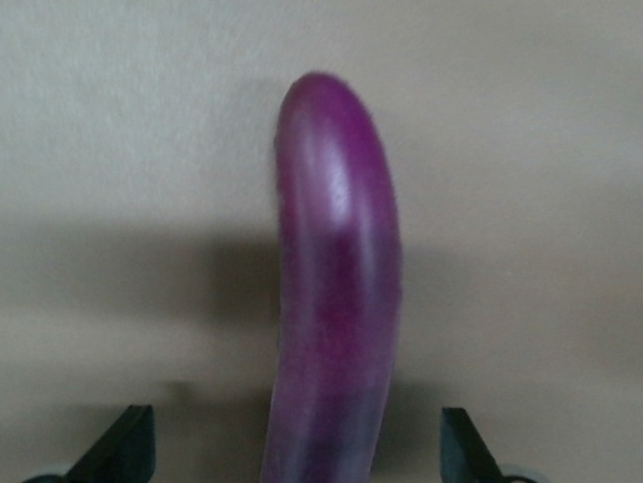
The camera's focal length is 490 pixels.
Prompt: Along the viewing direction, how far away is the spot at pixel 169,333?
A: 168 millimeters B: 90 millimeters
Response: A: 168 millimeters

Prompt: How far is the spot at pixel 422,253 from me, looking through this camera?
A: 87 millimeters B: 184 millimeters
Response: B: 184 millimeters

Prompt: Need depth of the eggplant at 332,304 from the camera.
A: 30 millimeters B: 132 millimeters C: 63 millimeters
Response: B: 132 millimeters

